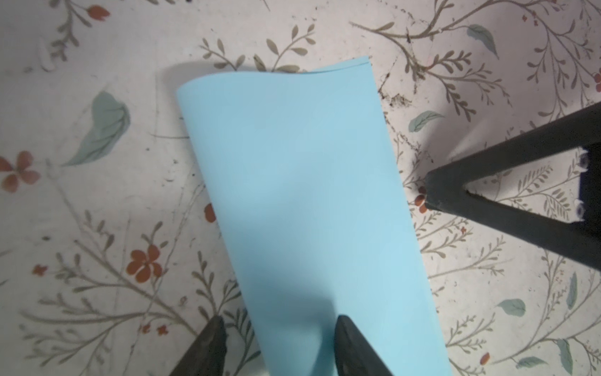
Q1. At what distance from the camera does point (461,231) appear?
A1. 0.144 m

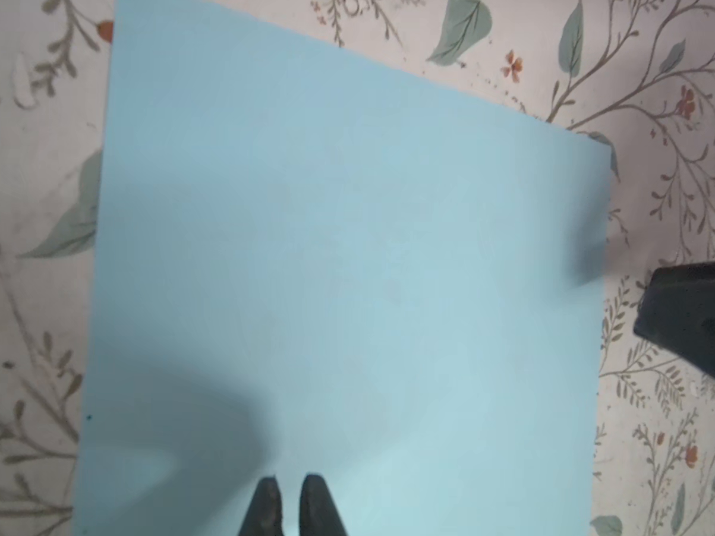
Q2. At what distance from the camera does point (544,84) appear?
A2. 0.169 m

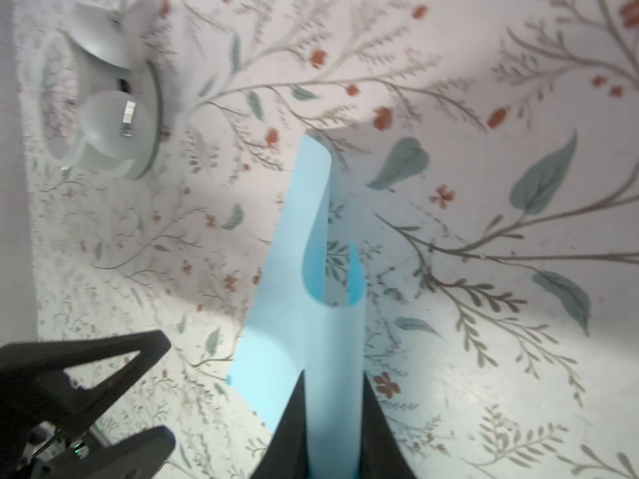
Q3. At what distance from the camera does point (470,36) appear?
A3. 0.112 m

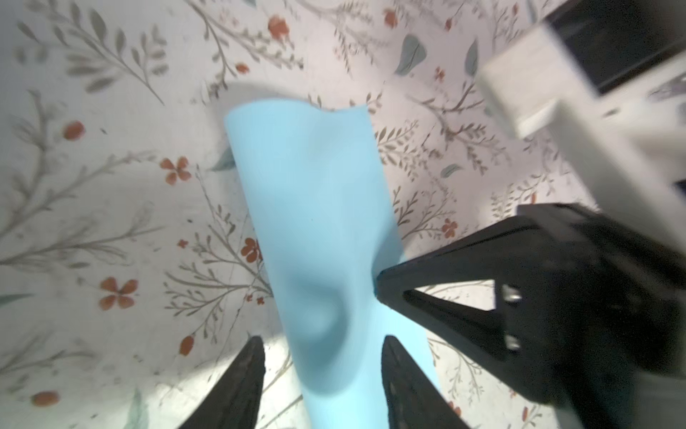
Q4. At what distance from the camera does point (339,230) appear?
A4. 0.135 m

